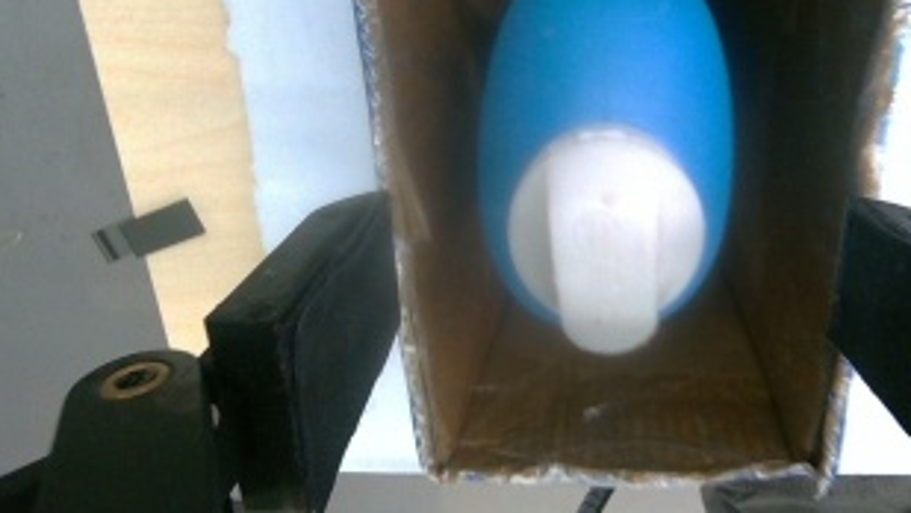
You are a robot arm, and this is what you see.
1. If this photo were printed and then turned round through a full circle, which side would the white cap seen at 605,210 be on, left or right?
Right.
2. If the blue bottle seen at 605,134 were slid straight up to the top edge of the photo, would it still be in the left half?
No.
